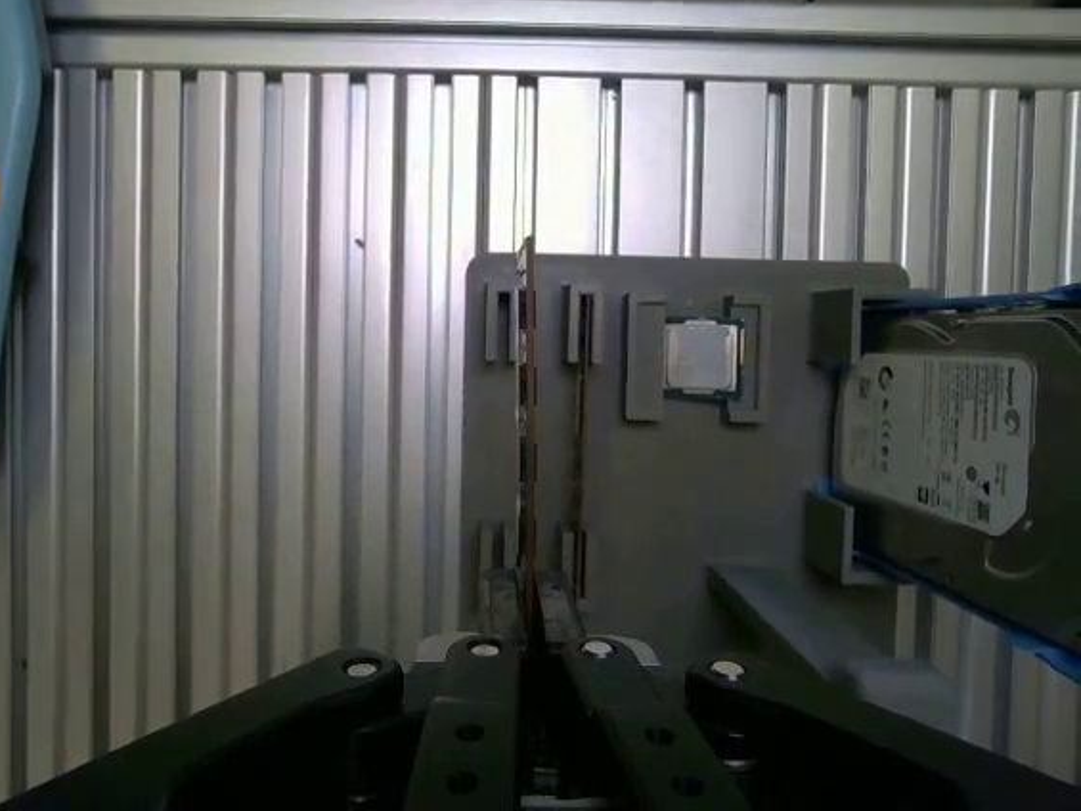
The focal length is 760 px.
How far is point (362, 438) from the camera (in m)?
0.356
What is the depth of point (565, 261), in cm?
34.9
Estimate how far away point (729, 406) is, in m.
0.341
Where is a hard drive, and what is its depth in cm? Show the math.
Location: (959, 400)
Endpoints: (956, 308), (956, 597)
Size in the image = 597 - 308 = 289 px
Actual size ≈ 10.2 cm
Distance = focal length * actual size / size in the image = 760 * 10.2 / 289 = 26.8 cm
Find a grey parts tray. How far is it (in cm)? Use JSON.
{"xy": [695, 484], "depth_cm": 35.1}
